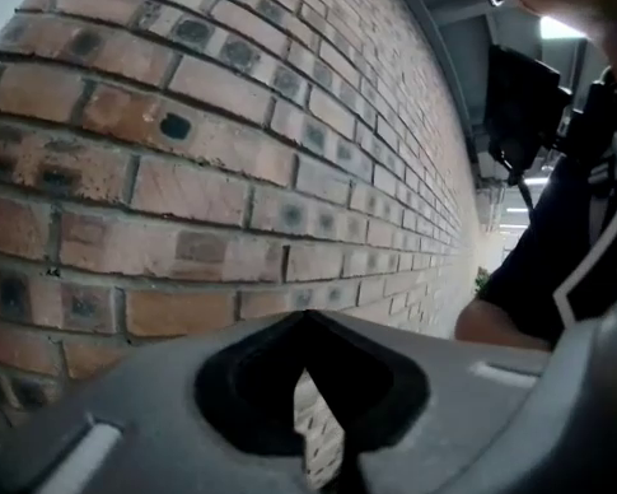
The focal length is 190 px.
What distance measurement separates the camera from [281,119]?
214 millimetres

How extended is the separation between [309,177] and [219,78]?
0.17 metres

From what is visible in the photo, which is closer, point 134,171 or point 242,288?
point 134,171

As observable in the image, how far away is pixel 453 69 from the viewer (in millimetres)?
992

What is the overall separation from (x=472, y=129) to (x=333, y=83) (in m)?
2.86

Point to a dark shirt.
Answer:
(537, 255)

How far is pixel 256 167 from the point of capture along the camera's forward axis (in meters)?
0.20

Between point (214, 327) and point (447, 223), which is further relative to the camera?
point (447, 223)

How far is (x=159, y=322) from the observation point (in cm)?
16.1

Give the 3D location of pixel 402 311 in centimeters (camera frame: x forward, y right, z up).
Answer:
(58.2, 30.0, -21.3)

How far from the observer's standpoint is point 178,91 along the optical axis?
0.13 metres

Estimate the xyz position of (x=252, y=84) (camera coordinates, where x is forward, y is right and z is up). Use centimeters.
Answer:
(17.9, -6.9, 19.5)

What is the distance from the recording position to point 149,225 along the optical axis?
0.14m

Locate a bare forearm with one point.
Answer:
(498, 325)

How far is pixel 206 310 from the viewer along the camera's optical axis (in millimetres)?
193

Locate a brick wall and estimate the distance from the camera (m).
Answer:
(194, 139), 0.155 m

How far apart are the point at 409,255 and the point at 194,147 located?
59.3 cm

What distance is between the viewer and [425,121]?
0.61m

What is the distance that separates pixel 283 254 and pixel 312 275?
0.07 m

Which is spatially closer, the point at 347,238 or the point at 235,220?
the point at 235,220
